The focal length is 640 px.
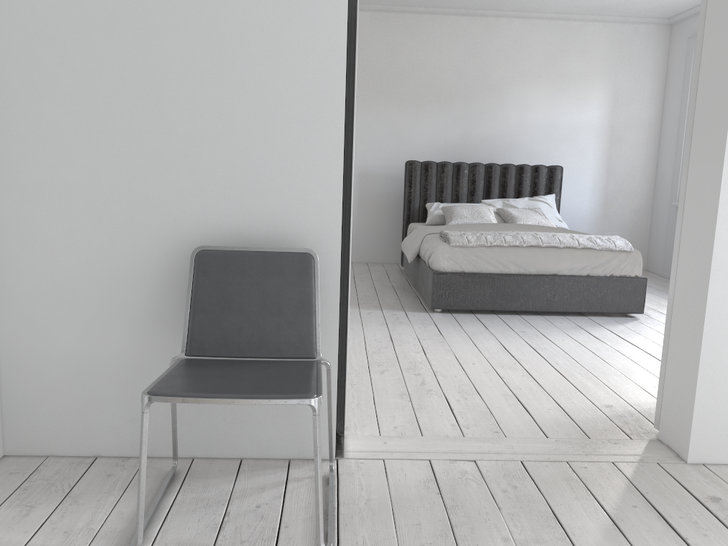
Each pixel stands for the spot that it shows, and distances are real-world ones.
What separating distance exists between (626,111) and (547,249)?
3.26 metres

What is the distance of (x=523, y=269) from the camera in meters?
4.80

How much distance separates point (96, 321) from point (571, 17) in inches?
250

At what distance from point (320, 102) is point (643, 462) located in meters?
1.79

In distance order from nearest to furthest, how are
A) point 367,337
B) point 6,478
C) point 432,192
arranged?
point 6,478
point 367,337
point 432,192

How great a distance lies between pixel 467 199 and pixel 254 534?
531cm

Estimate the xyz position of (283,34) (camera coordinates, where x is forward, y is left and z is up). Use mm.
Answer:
(2112, 268, 791)

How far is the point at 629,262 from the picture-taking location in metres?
4.83

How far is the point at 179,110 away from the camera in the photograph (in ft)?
7.02

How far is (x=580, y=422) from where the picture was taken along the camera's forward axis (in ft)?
9.16

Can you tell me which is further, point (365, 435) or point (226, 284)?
point (365, 435)

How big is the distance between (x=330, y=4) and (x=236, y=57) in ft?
1.17

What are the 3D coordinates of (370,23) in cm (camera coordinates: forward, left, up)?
(688, -7, 269)

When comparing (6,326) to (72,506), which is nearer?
(72,506)

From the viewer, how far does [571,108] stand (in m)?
7.12

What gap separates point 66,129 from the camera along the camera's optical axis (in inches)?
84.0

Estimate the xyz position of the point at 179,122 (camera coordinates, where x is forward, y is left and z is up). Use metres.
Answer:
(2.14, 0.62, 0.51)

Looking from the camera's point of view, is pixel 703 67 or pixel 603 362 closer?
pixel 703 67

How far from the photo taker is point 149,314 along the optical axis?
2247 mm

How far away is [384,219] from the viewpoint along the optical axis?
723 centimetres

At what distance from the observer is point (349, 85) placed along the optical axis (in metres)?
2.36

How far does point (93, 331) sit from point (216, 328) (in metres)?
0.50

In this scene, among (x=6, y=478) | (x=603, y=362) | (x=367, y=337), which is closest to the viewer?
(x=6, y=478)
